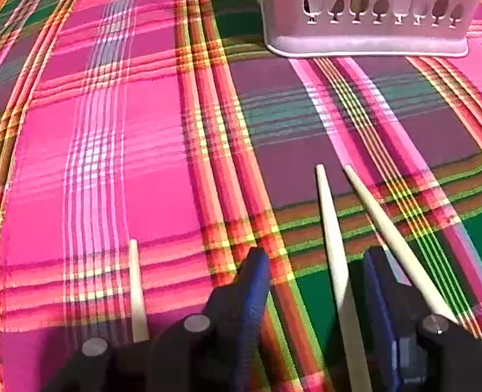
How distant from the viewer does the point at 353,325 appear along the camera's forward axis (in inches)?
4.44

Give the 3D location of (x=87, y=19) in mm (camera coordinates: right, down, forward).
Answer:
(-141, -145, 255)

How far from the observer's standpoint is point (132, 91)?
0.191 m

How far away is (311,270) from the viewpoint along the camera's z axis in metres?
0.127

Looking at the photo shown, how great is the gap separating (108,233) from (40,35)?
0.227 m

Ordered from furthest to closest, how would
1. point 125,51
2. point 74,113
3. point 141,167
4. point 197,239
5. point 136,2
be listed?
point 136,2, point 125,51, point 74,113, point 141,167, point 197,239

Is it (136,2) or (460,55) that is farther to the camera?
(136,2)

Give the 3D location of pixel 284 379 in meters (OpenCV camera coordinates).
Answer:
(0.012, 0.063, 0.107)

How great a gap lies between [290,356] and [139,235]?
7.6 centimetres

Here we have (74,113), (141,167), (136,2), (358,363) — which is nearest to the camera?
(358,363)

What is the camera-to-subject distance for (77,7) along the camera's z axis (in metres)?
0.274

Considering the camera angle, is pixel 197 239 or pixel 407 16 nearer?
pixel 197 239

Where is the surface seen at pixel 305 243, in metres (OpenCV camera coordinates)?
(0.025, 0.018, 0.133)

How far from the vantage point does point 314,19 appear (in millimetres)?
182

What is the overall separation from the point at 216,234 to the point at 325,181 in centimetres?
5.1

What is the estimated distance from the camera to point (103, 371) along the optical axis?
0.225 ft

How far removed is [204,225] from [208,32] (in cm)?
14.6

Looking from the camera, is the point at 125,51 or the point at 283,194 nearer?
the point at 283,194

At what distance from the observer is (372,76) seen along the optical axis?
0.599 ft

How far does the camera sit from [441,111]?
16.3 cm

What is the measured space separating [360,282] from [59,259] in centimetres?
12.6

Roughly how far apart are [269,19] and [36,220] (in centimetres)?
17.9

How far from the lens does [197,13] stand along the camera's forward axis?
239 mm
